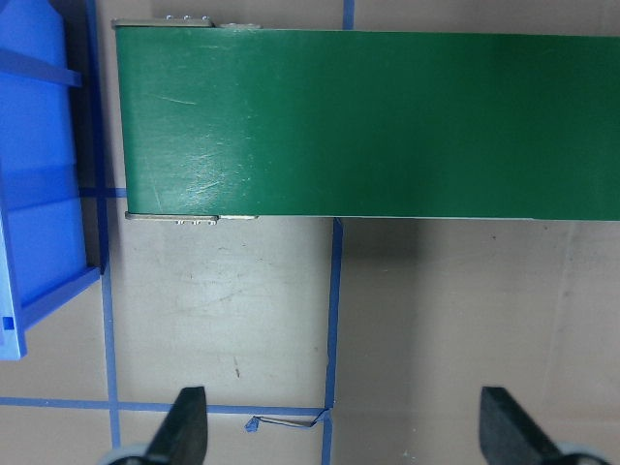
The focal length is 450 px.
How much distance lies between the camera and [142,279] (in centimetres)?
46.7

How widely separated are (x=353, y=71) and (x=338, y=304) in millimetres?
234

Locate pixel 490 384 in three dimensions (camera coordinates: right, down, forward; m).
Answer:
(0.196, 0.164, 0.493)

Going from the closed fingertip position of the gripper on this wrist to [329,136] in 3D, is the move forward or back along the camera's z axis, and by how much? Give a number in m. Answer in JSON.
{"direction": "forward", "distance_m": 0.211}

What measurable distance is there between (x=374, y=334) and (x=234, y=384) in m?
0.162

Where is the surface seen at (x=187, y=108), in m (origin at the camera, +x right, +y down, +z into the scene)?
(-0.102, -0.103, 0.367)

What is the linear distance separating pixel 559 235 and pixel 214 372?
1.279 ft

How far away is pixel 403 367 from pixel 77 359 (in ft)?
1.161

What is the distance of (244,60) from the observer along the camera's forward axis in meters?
0.360

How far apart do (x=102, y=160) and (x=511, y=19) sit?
41.3cm

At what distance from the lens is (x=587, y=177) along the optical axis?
1.239 feet

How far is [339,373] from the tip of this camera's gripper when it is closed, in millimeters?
343

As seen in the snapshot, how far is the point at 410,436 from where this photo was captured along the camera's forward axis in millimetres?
505

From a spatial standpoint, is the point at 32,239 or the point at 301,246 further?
the point at 301,246

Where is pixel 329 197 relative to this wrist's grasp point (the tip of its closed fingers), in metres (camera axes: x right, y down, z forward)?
(0.002, -0.089, 0.221)

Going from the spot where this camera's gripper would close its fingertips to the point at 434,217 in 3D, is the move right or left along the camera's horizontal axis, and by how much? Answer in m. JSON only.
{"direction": "right", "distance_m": 0.092}

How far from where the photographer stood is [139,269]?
46.5 centimetres

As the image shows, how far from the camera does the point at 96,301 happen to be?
0.472 meters

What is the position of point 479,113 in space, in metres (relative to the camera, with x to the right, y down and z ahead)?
(0.136, -0.099, 0.368)

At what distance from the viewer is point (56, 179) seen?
1.322 feet

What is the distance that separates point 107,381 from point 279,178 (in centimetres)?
30.7

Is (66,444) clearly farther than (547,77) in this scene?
Yes

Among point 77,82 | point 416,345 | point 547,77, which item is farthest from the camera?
point 416,345

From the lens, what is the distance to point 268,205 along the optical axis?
38.2 cm

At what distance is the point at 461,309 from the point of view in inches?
18.71

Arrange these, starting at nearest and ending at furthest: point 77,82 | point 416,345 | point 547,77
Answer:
point 547,77 < point 77,82 < point 416,345

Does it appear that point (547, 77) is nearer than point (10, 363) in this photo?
Yes
